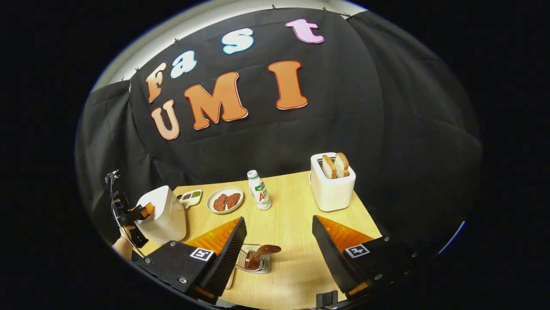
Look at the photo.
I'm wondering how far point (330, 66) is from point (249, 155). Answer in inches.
Around 29.0 inches.
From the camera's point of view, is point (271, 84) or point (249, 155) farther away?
Point (249, 155).
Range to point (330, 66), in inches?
Around 20.6 inches.
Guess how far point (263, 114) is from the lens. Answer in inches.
Around 26.8 inches.
